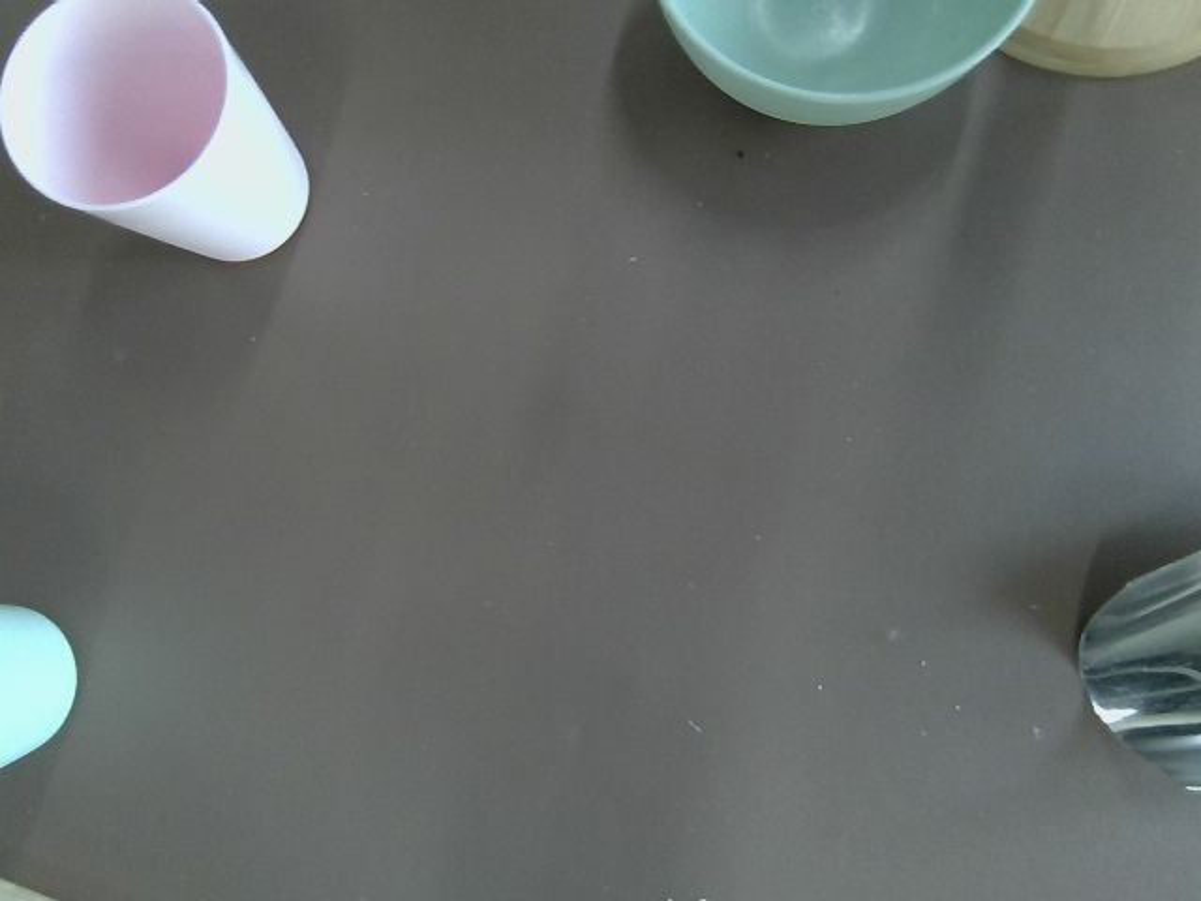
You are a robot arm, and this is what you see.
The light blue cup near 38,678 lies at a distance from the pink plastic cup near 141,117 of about 20.6 centimeters.
